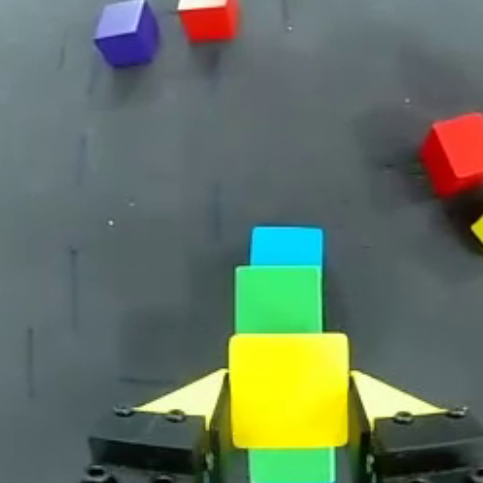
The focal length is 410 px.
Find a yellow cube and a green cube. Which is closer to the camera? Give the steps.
Yellow cube: at (289, 377), depth ≈ 10.3 cm
Green cube: at (276, 295), depth ≈ 14.1 cm
Comparison: 10.3 < 14.1
Closer: yellow cube
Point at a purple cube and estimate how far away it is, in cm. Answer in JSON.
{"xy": [128, 33], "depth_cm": 21.2}
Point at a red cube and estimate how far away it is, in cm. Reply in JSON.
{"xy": [206, 0], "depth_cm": 21.4}
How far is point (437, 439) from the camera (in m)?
0.067
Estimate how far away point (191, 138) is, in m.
0.223
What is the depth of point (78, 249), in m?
0.209
